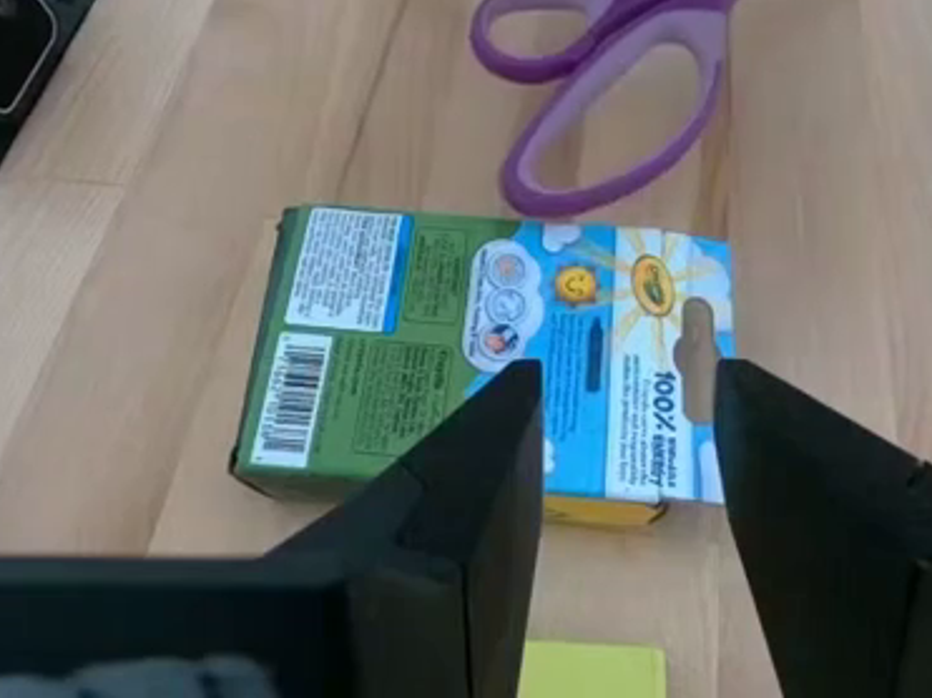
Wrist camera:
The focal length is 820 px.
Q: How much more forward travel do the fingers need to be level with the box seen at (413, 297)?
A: around 9.0 centimetres
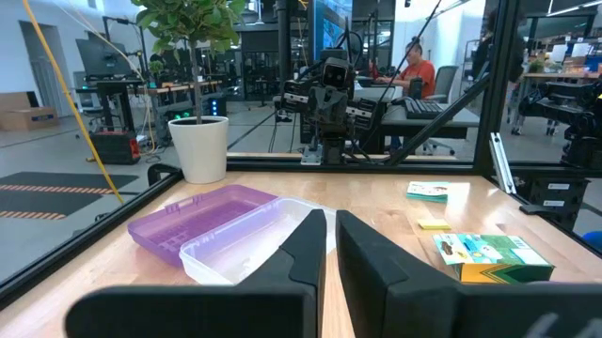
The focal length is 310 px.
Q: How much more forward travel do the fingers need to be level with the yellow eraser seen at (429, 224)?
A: around 34.4 centimetres
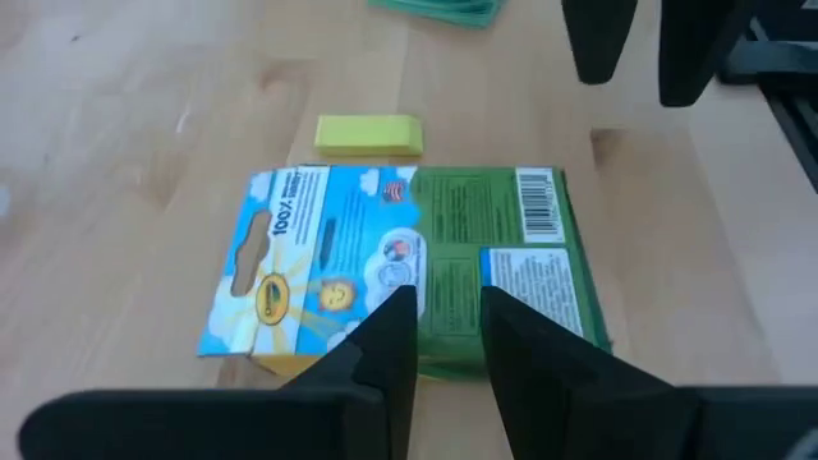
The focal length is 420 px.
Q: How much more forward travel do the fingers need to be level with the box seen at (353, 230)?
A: around 3.1 centimetres
